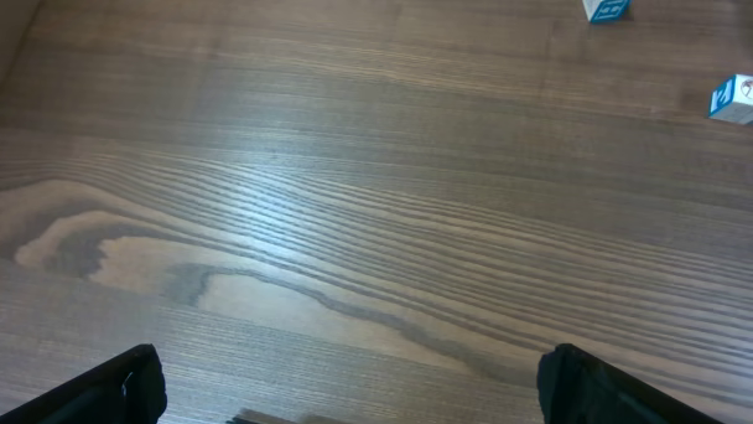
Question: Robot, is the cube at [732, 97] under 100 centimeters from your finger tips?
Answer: yes

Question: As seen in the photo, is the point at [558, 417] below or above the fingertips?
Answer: below

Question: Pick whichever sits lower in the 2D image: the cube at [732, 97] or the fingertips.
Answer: the fingertips

